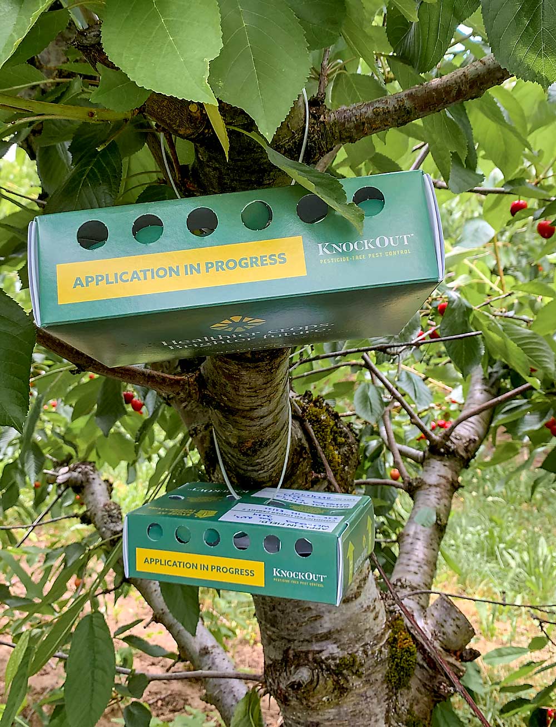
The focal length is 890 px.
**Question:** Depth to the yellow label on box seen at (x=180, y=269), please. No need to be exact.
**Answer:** 48 cm

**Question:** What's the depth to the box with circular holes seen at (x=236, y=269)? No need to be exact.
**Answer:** 48 cm

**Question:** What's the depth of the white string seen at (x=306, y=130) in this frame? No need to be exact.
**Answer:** 56 cm

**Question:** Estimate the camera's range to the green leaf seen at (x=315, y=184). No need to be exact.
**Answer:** 46 cm

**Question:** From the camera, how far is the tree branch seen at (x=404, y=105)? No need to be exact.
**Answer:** 56 cm

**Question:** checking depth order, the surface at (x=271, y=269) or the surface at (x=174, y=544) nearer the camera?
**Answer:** the surface at (x=271, y=269)

